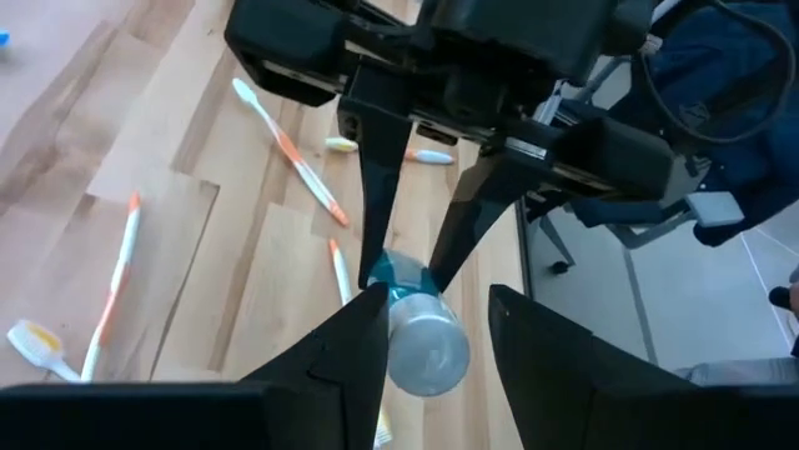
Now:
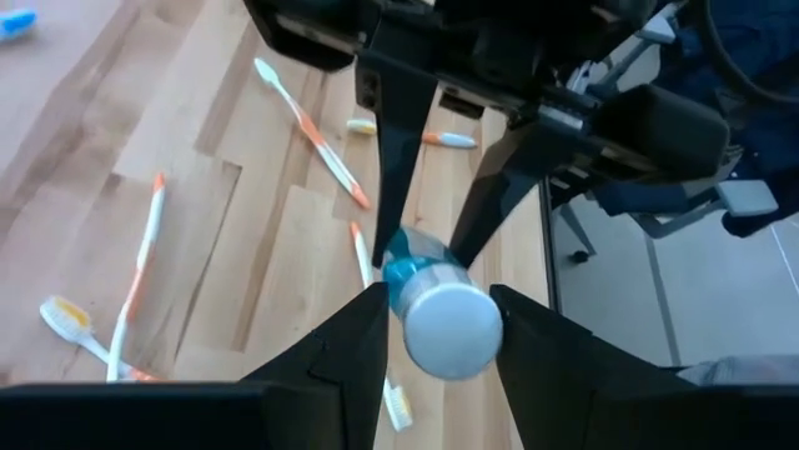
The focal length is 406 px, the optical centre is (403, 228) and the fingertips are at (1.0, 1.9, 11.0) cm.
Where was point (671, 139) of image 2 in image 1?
[623, 163]
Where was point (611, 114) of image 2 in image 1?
[571, 143]
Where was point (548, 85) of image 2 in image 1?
[514, 120]
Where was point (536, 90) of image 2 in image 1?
[502, 125]
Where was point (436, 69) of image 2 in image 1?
[411, 106]
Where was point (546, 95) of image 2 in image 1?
[512, 129]
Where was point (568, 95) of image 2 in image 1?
[533, 128]
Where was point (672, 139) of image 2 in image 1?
[624, 163]
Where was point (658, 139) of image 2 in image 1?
[613, 166]
